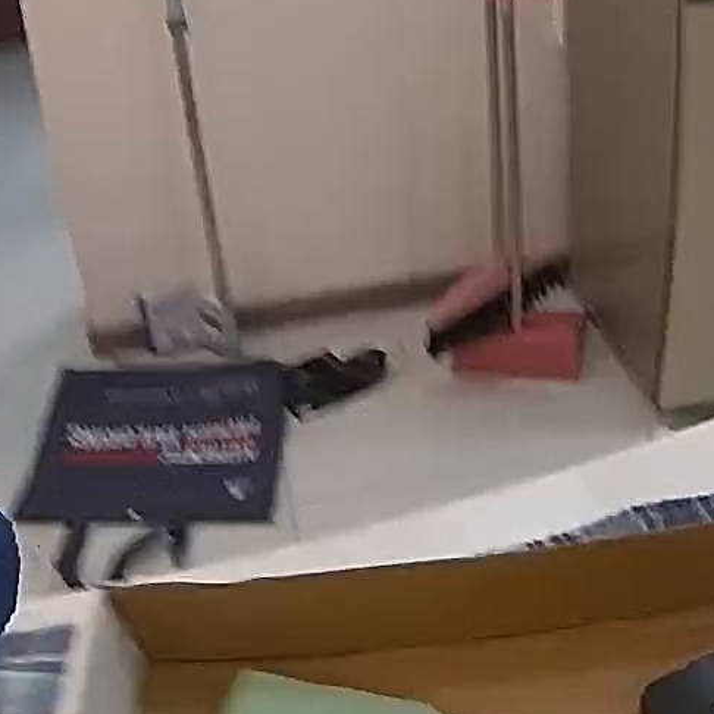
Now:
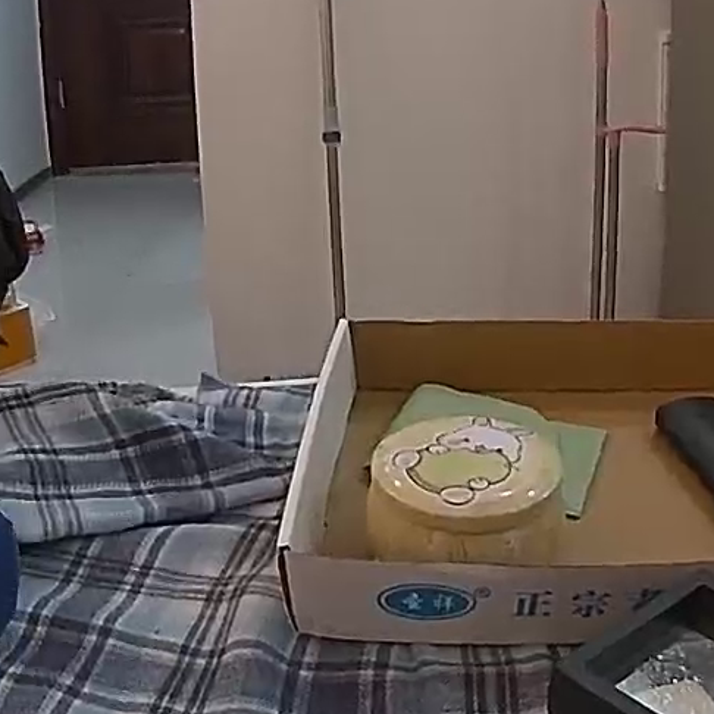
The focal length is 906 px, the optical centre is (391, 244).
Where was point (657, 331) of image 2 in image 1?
[632, 545]
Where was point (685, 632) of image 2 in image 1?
out of view
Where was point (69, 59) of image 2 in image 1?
out of view
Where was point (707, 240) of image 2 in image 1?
[621, 109]
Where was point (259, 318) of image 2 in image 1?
[122, 235]
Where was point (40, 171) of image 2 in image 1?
out of view
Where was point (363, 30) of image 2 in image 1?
out of view
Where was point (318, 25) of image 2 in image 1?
out of view
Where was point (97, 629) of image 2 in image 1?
out of view
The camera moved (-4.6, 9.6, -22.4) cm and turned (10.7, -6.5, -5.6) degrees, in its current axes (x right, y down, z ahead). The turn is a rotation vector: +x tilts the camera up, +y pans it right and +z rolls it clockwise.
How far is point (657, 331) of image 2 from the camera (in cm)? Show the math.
In image 1: (632, 545)
Lens distortion: too large to triangulate
Depth ≈ 44.1 cm
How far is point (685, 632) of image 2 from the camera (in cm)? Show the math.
In image 1: out of view, so can't triangulate
Depth ≈ 25.4 cm
